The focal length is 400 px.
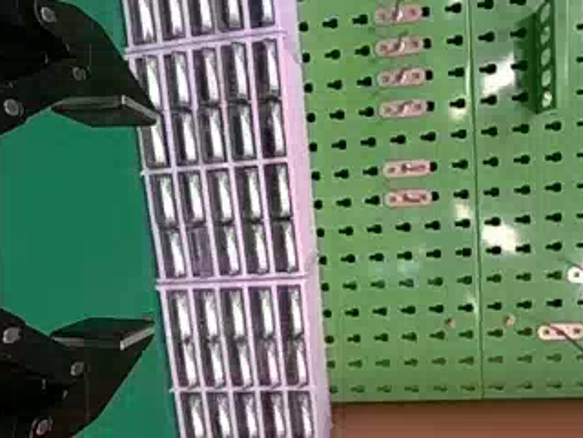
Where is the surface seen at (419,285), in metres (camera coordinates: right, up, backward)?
(0.225, -0.117, -0.671)

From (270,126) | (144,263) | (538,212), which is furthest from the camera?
(538,212)

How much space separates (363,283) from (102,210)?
0.424 metres

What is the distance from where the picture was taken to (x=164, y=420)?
0.588m

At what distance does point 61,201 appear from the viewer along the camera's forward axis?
17.29 inches

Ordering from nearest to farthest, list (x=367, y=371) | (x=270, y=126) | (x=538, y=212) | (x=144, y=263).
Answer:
(x=270, y=126), (x=144, y=263), (x=538, y=212), (x=367, y=371)

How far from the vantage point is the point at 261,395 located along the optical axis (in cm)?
57.8

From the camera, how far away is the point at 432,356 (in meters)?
0.680

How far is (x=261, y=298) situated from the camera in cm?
56.7

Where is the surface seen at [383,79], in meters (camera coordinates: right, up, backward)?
(0.153, 0.231, -0.642)

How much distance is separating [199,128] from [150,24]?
156 mm

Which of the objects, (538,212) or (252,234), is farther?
(538,212)

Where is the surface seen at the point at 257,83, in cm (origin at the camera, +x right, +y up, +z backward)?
(-4.4, 18.1, -53.0)

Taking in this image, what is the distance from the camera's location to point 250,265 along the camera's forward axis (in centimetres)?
56.6

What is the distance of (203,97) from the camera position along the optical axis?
0.551 meters

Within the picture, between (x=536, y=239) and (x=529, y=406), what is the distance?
30.5 cm

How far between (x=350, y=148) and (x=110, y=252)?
1.302ft

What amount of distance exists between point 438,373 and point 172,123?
60.3 cm

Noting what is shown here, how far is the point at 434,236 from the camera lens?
0.656m

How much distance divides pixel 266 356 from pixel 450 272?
339 millimetres

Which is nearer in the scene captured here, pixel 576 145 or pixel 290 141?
pixel 290 141

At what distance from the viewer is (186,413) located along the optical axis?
61.0 cm

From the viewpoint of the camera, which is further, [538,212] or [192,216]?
[538,212]
